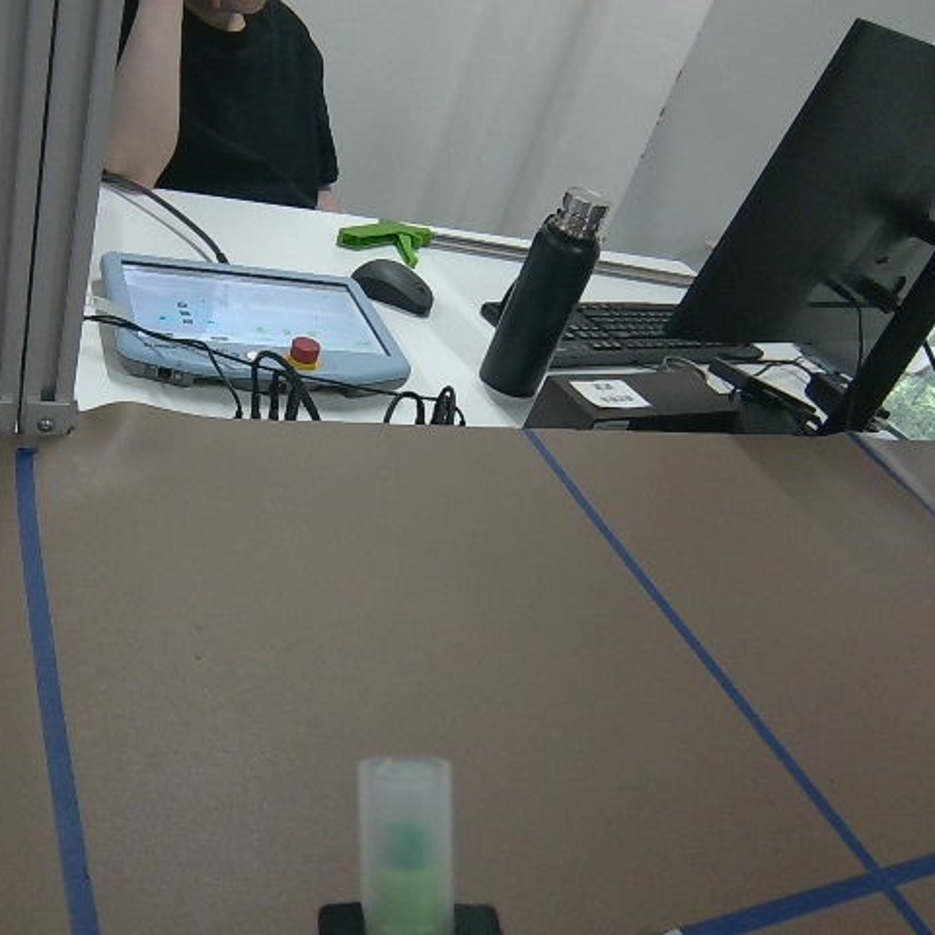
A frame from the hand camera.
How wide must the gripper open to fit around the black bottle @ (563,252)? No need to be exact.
Something like 7 centimetres.
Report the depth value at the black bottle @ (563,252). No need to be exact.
Roughly 93 centimetres from the viewpoint.
